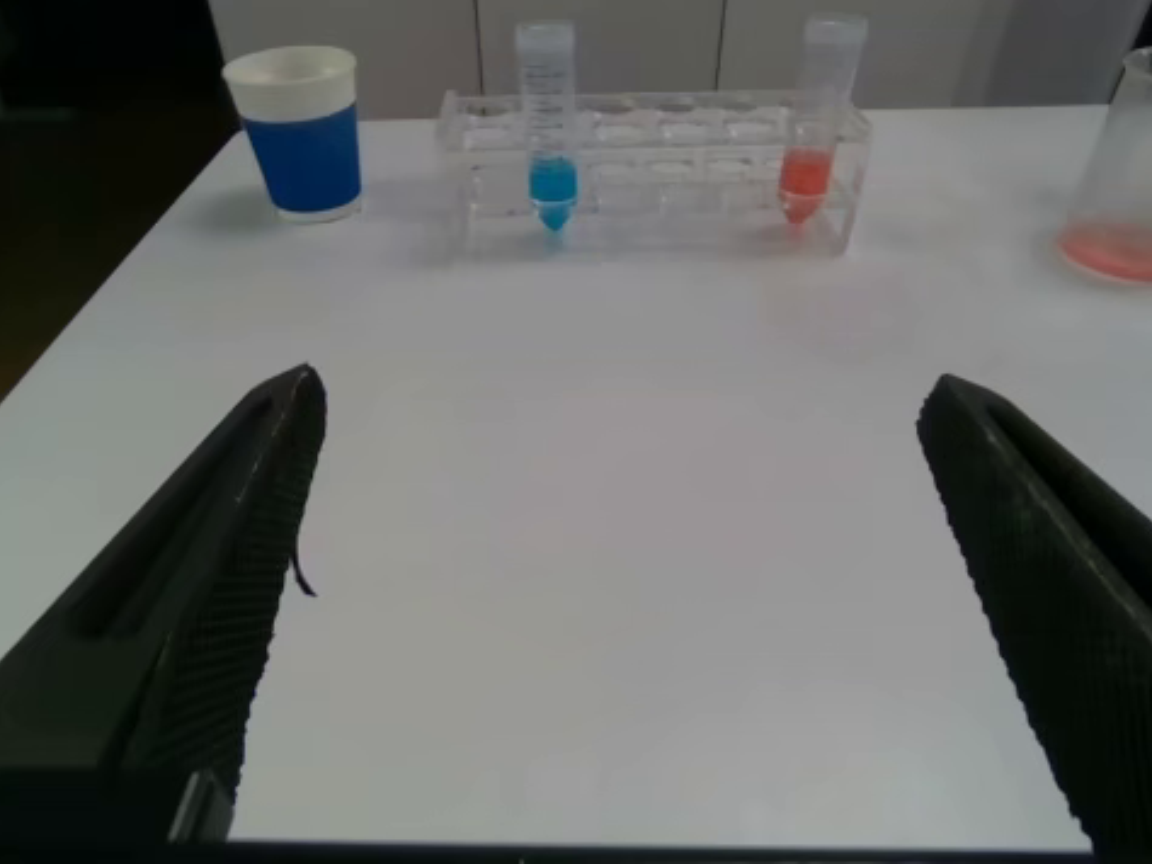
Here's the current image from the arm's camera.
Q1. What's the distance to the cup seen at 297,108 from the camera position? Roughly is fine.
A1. About 0.45 m from the camera.

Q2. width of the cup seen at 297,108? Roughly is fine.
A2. About 0.06 m across.

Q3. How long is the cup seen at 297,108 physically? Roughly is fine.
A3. That's around 0.11 m.

